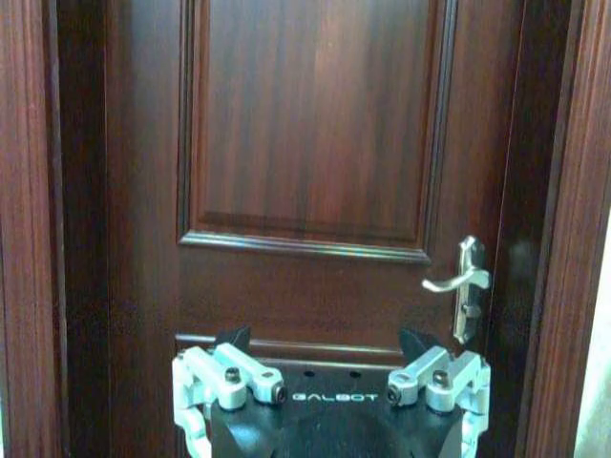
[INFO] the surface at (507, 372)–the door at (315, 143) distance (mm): 418
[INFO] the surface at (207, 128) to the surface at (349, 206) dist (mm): 253
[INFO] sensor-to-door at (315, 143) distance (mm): 510
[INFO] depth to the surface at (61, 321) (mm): 423
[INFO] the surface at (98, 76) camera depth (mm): 468
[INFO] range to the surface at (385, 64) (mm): 503
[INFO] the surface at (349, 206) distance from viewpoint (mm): 521
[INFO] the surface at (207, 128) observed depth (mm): 500
